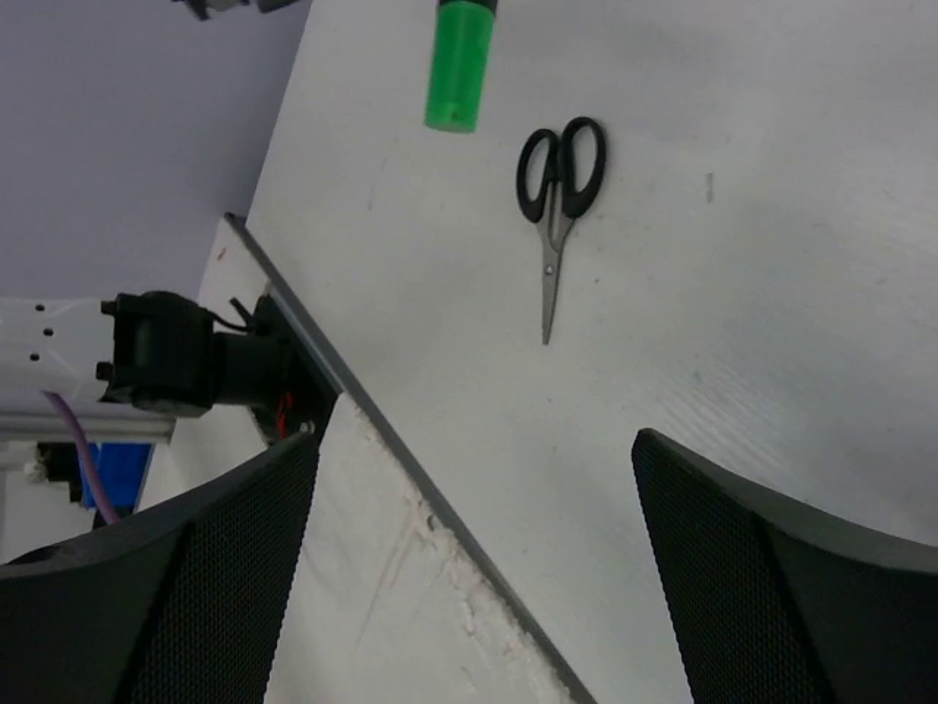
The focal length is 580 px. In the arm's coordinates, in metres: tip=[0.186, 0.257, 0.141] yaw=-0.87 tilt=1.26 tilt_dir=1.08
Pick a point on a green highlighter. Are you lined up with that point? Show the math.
Green highlighter: at (460, 55)
Going straight down, the gripper lands at: (715, 448)
Gap right in the image ≈ 0.002 m
Gap up in the image ≈ 0.107 m
Image right, in the arm's axes = (cos(yaw), sin(yaw)) = (cos(-0.87), sin(-0.87)) = (0.645, -0.764)
Image up, in the arm's axes = (-sin(yaw), cos(yaw)) = (0.764, 0.645)
Move = gap right × image right + gap up × image up = 0.002 × (0.645, -0.764) + 0.107 × (0.764, 0.645) = (0.083, 0.067) m
Goal = tip + move = (0.186, 0.257) + (0.083, 0.067) = (0.269, 0.324) m
Length of the move = √(0.083² + 0.067²) = 0.107 m
Lined up (within 0.02 m)? 0.107 ≥ 0.02, so no
